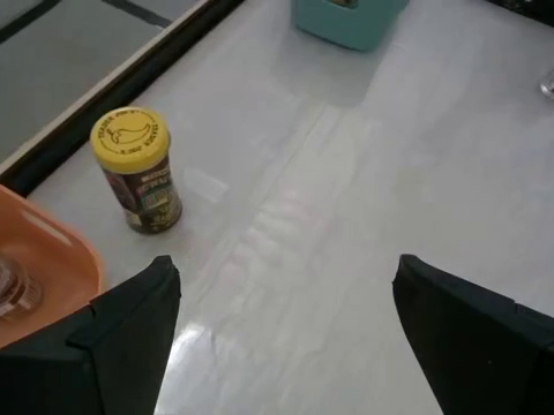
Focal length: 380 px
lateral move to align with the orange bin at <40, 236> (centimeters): left: 17.0
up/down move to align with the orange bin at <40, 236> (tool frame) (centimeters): down: 5.9
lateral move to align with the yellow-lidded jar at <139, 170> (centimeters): left: 8.4
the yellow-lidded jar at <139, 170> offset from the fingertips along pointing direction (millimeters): 141
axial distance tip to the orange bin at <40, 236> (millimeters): 160
